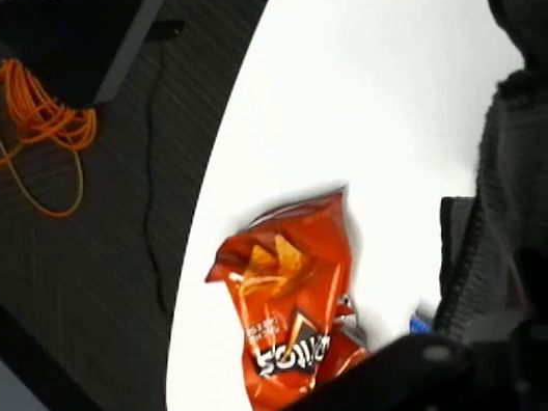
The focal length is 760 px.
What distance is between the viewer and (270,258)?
52.5cm

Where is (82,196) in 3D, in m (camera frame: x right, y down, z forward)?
(-0.435, -0.020, 1.876)

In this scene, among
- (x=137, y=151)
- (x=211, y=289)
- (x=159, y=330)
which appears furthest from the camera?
(x=159, y=330)

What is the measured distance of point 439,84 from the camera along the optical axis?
1.454ft

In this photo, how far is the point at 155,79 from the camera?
1.65 metres

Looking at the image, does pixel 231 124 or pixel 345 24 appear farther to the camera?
pixel 231 124

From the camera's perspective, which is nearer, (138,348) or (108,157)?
(108,157)

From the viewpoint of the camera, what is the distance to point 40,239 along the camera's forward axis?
2.00 m

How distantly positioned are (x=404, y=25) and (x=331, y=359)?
0.22 meters

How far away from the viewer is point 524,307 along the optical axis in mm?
138

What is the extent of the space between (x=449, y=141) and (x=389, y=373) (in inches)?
13.91

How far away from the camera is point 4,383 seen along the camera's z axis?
2.12 m

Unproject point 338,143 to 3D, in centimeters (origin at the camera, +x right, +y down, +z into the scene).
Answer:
(4.2, -4.0, 49.2)

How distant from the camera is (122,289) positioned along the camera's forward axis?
6.226ft

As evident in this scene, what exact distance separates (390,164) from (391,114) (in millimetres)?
32

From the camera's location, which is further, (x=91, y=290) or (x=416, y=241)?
(x=91, y=290)

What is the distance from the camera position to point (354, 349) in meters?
0.49

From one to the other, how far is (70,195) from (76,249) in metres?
0.14

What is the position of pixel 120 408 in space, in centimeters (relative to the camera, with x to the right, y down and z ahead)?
(-38.1, 51.9, 203.5)

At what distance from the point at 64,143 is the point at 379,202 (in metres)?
1.48

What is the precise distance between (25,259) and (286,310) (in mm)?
1657

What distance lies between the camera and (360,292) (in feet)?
1.69

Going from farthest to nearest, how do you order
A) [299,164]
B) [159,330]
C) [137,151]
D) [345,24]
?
[159,330] > [137,151] > [299,164] > [345,24]
